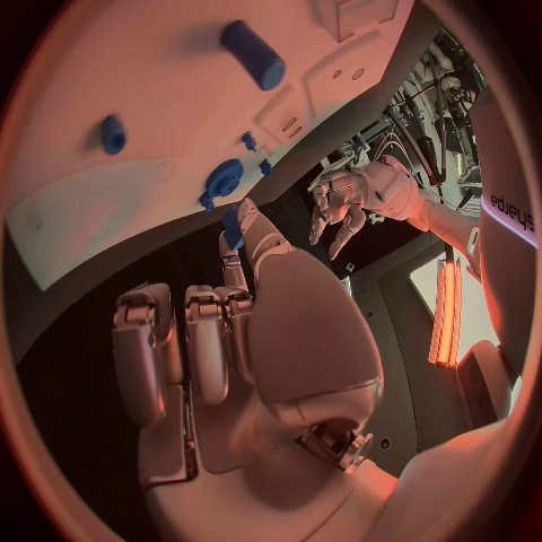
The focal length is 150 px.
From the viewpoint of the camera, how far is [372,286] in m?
2.19

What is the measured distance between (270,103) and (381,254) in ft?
11.04

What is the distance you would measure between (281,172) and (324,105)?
0.24 meters

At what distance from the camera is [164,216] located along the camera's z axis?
0.18m

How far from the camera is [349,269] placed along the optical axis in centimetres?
276.8

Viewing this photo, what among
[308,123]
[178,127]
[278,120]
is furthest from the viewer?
[308,123]

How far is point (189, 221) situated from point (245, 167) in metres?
0.14

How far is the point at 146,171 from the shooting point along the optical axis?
95mm

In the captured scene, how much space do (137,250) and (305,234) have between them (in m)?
2.14

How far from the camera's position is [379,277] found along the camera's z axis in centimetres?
220.3

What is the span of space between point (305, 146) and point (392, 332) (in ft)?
6.24

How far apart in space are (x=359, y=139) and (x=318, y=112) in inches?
49.51

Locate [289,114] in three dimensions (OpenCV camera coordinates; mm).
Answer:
(29, -159, 154)

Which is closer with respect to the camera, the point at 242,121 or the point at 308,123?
the point at 242,121

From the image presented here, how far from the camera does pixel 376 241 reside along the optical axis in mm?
2546

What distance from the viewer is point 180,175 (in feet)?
0.45

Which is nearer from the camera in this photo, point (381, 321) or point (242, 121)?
point (242, 121)

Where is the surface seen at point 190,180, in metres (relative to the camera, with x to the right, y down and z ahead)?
(-0.093, -0.088, 0.158)

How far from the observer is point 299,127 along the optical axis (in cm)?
20.0

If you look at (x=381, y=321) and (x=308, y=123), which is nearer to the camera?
(x=308, y=123)

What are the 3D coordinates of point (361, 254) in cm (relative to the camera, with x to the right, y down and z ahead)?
(188.9, -25.4, 267.9)

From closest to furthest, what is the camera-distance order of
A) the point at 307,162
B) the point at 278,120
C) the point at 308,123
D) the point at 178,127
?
the point at 178,127 < the point at 278,120 < the point at 308,123 < the point at 307,162

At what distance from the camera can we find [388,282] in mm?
1966
